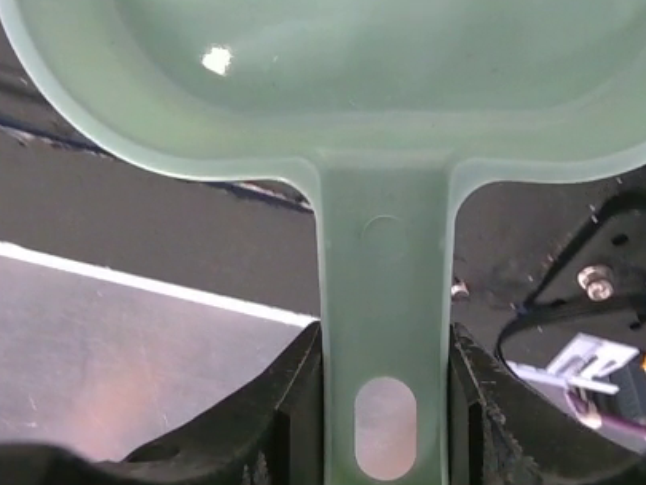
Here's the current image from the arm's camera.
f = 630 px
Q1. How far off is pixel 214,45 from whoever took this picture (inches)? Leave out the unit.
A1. 5.4

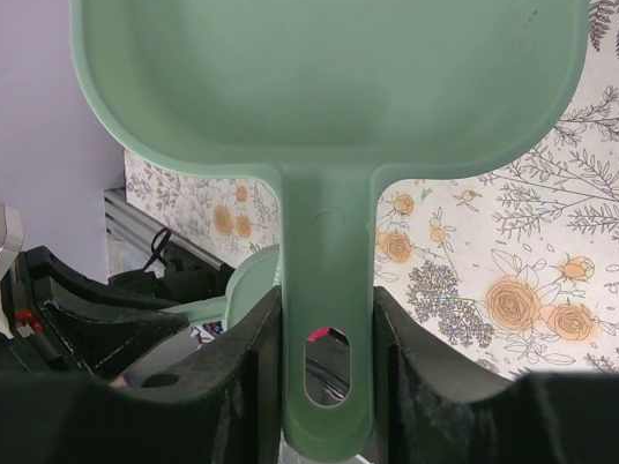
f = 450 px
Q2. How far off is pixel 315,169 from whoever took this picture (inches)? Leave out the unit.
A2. 4.7

